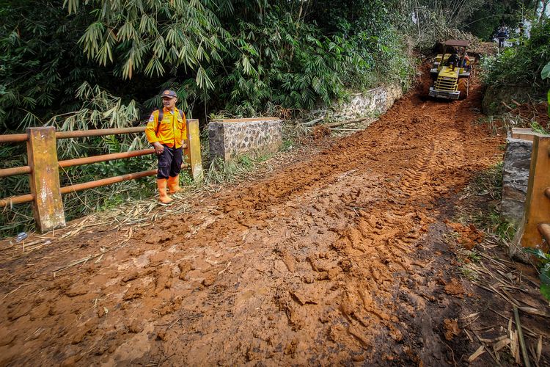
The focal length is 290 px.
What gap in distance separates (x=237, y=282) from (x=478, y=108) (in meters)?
9.02

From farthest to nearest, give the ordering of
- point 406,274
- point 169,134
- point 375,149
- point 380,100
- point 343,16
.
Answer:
point 380,100 > point 343,16 > point 375,149 > point 169,134 > point 406,274

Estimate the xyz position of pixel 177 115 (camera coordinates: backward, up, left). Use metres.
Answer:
(-3.72, 0.87, 1.25)

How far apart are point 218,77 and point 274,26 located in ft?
5.40

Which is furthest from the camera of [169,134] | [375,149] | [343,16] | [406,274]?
[343,16]

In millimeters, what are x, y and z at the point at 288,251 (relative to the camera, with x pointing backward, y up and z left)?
(-2436, -572, -114)

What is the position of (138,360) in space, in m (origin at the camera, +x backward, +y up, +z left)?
(-1.52, -0.93, 0.72)

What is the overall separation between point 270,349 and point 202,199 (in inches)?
101

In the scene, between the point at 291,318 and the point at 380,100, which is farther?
the point at 380,100

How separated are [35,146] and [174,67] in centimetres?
308

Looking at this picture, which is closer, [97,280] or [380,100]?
[97,280]

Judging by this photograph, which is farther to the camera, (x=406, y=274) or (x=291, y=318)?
(x=406, y=274)

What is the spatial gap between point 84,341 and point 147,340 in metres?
0.36

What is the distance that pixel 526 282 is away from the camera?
1.97 metres

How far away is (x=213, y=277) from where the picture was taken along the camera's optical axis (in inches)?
85.4

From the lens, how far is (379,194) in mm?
3434

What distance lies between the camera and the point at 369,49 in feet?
28.2

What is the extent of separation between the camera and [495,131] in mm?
5973

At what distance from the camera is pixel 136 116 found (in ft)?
16.3

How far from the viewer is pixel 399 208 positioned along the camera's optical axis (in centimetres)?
305

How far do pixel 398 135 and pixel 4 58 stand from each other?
7.66 metres

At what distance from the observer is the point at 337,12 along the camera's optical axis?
7.41 meters

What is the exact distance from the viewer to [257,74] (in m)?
5.95
